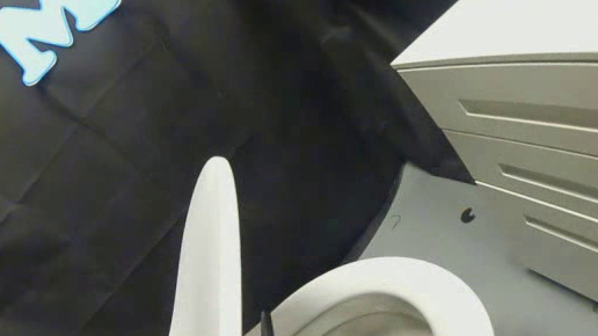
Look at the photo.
Q: What's the camera depth reading for point (8, 115) (inches)? Digits only.
A: 29.6
Q: What's the camera depth reading for point (401, 207) (inches)? Digits only.
A: 43.7
Q: What's the camera depth reading for point (407, 14) (inches)? Digits only.
A: 37.9
Q: What's the camera depth reading for point (529, 59) (inches)? Digits only.
A: 10.2
Q: What's the camera depth reading for point (170, 294) (inches)? Digits only.
A: 36.1
Q: What's the camera depth reading for point (240, 167) (inches)? Digits only.
A: 39.5
Q: Distance, point (240, 167) to point (8, 115) (inches)? Digits only.
A: 25.5
